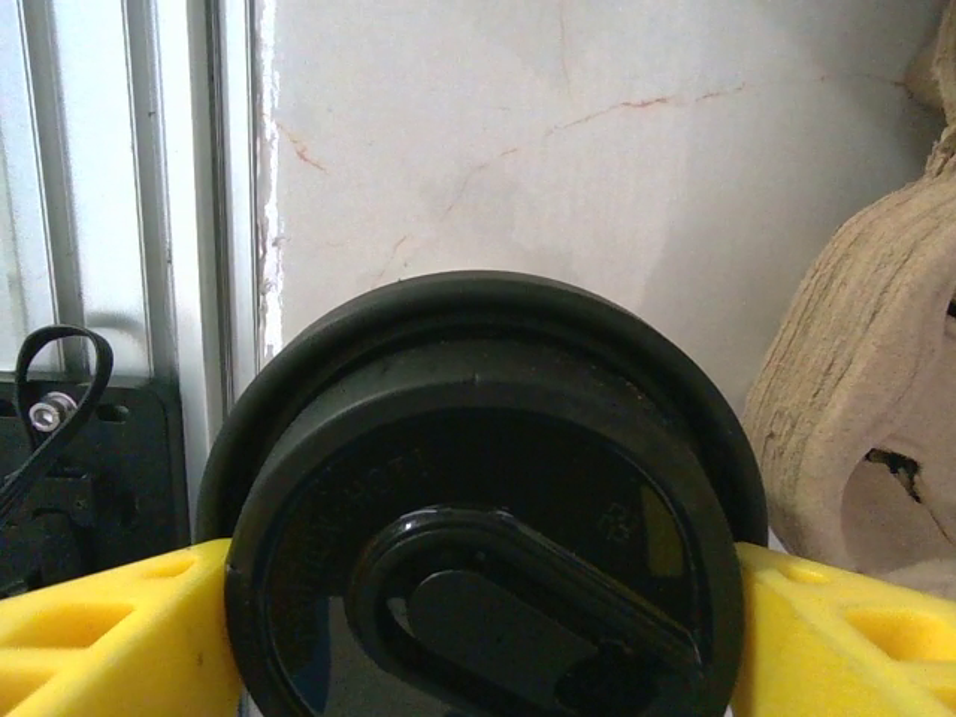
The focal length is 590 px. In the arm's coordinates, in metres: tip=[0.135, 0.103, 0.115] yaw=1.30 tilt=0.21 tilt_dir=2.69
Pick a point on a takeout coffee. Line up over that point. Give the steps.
Takeout coffee: at (493, 508)
Spot straight below the gripper: (483, 568)
Offset right in the picture ≈ 0.001 m
Offset up in the picture ≈ 0.018 m
Picture right, in the arm's axes = (cos(yaw), sin(yaw)) = (cos(1.30), sin(1.30)) = (0.267, 0.964)
Picture up, in the arm's axes = (-sin(yaw), cos(yaw)) = (-0.964, 0.267)
Move = offset right × picture right + offset up × picture up = 0.001 × (0.267, 0.964) + 0.018 × (-0.964, 0.267) = (-0.017, 0.006) m
Goal = tip + move = (0.135, 0.103) + (-0.017, 0.006) = (0.118, 0.109) m
Distance to move = √((-0.017)² + 0.006²) = 0.018 m
Lined up to begin with (within 0.02 m)? 0.018 < 0.02, so yes
